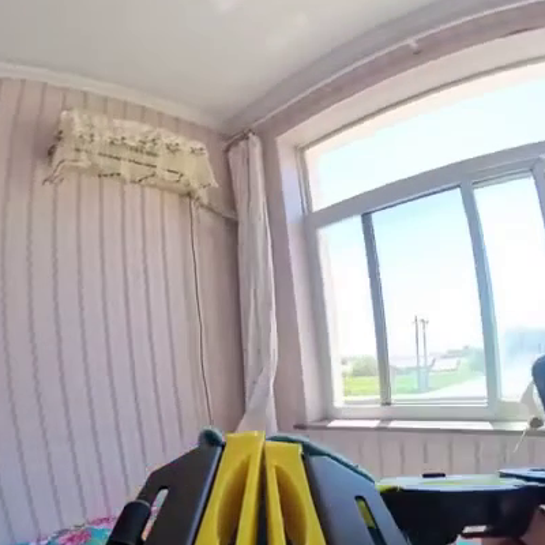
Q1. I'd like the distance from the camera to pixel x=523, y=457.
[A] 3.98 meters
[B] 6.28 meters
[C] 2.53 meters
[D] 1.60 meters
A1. [D] 1.60 meters

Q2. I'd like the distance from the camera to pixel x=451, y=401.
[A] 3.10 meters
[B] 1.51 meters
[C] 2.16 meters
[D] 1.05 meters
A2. [C] 2.16 meters

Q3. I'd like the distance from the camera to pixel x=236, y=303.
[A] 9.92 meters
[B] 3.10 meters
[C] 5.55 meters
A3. [B] 3.10 meters

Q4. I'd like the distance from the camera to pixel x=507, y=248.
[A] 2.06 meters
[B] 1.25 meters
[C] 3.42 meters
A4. [A] 2.06 meters

